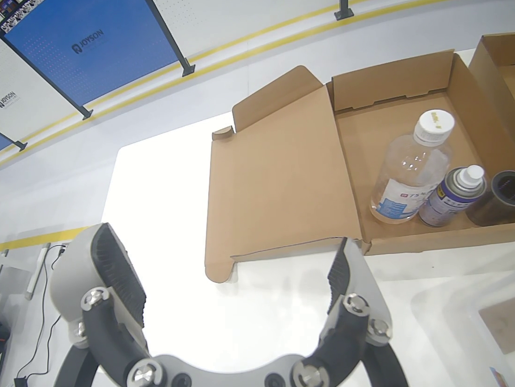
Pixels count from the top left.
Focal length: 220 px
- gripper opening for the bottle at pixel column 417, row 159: 6cm
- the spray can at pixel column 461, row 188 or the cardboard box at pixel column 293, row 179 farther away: The cardboard box
